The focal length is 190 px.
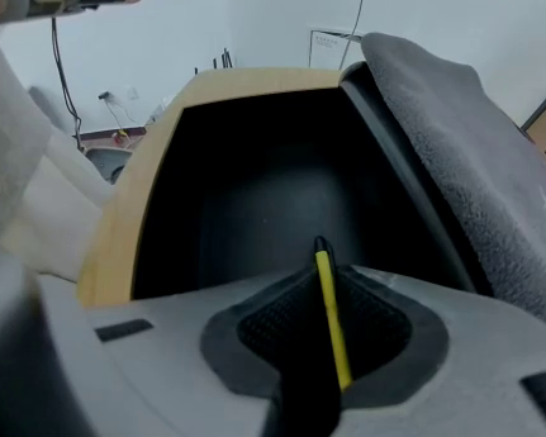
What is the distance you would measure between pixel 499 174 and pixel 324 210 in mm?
111

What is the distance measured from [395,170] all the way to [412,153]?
0.011m

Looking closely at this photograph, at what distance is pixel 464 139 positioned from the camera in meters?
0.052

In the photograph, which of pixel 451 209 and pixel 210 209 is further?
pixel 210 209

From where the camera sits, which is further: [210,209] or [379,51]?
[210,209]

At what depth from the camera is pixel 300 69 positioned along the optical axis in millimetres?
241

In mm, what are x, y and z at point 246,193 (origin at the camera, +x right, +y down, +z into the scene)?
(-21, -19, 154)

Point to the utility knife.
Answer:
(335, 333)

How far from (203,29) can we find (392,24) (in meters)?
0.823

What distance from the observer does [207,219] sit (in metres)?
0.150

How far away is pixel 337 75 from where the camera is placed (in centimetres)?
22.5

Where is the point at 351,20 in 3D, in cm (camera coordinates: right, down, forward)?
(26.2, -77.3, 45.6)

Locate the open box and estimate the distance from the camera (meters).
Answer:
(243,176), 0.160 meters

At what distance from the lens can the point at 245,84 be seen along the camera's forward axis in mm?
232

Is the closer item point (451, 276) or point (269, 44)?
point (451, 276)

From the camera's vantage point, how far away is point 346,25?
480 millimetres

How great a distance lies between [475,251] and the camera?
45 millimetres

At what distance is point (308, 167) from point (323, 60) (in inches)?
31.69

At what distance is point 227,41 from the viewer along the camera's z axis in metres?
0.691
